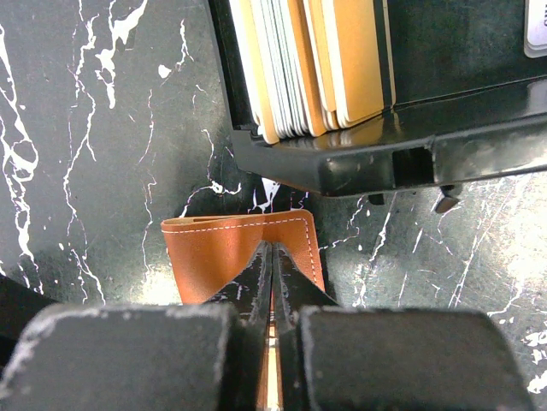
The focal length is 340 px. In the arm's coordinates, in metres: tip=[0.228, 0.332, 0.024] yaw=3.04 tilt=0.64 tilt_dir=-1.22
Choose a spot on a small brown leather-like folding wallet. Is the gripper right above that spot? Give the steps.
Small brown leather-like folding wallet: pixel (209, 248)
Spot straight below the gripper: (282, 240)
Offset right in the image: about -0.032 m
Offset up in the image: about -0.002 m
Image right, in the arm's axes = (cos(yaw), sin(yaw)) = (cos(3.04), sin(3.04)) = (-0.995, 0.101)
Image up, in the arm's axes = (-sin(yaw), cos(yaw)) = (-0.101, -0.995)
Move = offset right * image right + offset up * image up = -0.032 * (-0.995, 0.101) + (-0.002) * (-0.101, -0.995) = (0.032, -0.001) m
Goal = tip + move = (0.228, 0.332) + (0.032, -0.001) = (0.260, 0.331) m
Distance to move = sqrt(0.032^2 + (-0.001)^2) = 0.032 m
Lined up (within 0.02 m)? 0.032 >= 0.02, so no
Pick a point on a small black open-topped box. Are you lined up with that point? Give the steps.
Small black open-topped box: pixel (481, 123)
Spot straight below the gripper: (282, 240)
Offset right in the image: about 0.060 m
Offset up in the image: about 0.059 m
Image right, in the arm's axes = (cos(yaw), sin(yaw)) = (cos(3.04), sin(3.04)) = (-0.995, 0.101)
Image up, in the arm's axes = (-sin(yaw), cos(yaw)) = (-0.101, -0.995)
Move = offset right * image right + offset up * image up = 0.060 * (-0.995, 0.101) + 0.059 * (-0.101, -0.995) = (-0.066, -0.053) m
Goal = tip + move = (0.228, 0.332) + (-0.066, -0.053) = (0.162, 0.279) m
Distance to move = sqrt((-0.066)^2 + (-0.053)^2) = 0.085 m
Lined up (within 0.02 m)? 0.085 >= 0.02, so no
